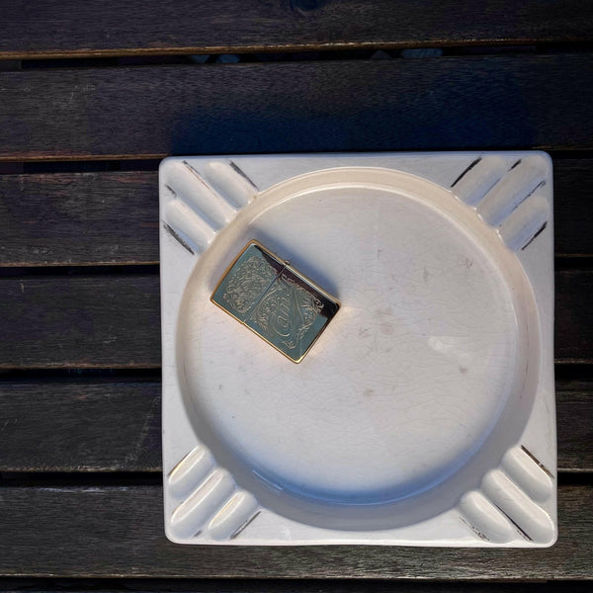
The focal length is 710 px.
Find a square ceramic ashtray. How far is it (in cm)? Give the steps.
Location: (358, 348)
Endpoints: (159, 182), (553, 502)
Size in the image = √((553 - 159)² + (502 - 182)²) = 508 px
Real size ≈ 26.5 cm
Distance from the camera = focal length × real size / size in the image = 710 × 26.5 / 508 = 37.0 cm
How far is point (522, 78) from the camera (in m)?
0.389
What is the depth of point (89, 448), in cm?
40.8
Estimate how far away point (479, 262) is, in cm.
36.9
